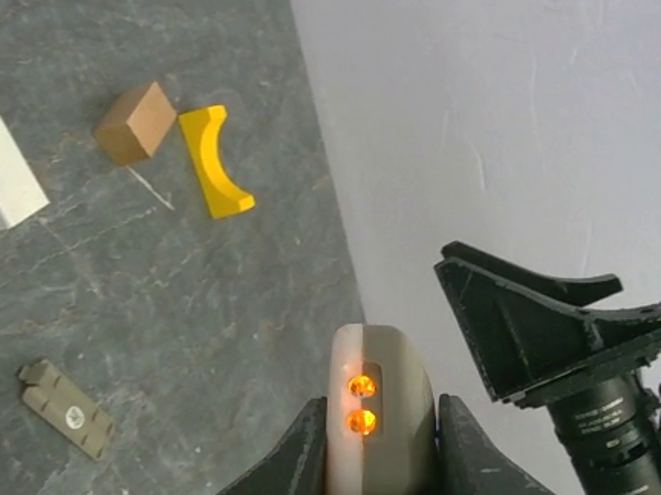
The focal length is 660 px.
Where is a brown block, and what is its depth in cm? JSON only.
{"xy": [138, 119], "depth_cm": 37.3}
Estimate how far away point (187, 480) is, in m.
0.401
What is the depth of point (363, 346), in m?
0.128
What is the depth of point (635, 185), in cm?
72.6
